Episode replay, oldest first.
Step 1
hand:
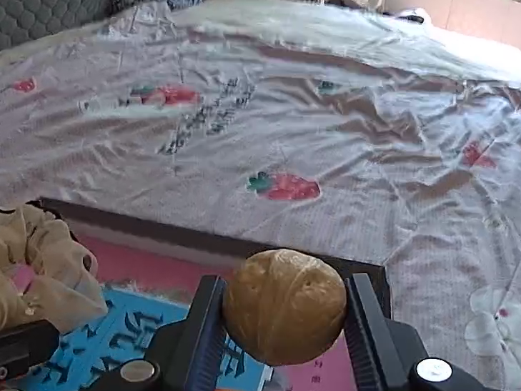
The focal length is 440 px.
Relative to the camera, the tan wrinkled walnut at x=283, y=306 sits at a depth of 10.2 centimetres.
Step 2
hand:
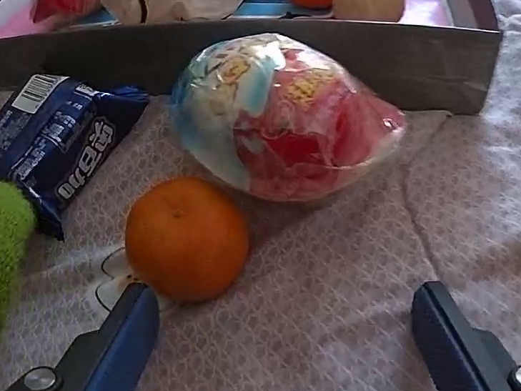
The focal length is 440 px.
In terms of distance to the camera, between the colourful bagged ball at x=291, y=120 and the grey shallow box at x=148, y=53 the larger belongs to the grey shallow box.
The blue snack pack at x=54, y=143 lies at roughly 14.2 centimetres from the camera.
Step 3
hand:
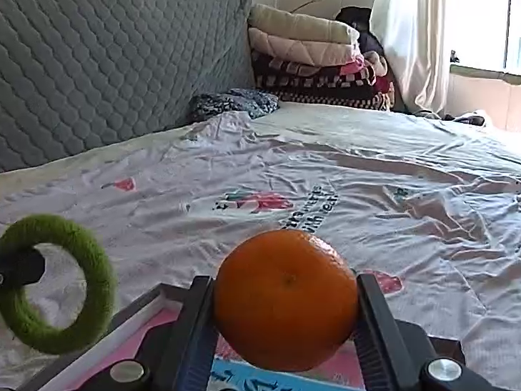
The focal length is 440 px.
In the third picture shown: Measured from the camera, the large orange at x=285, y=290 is 10.4 centimetres away.
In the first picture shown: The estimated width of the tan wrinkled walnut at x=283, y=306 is 3.1 centimetres.
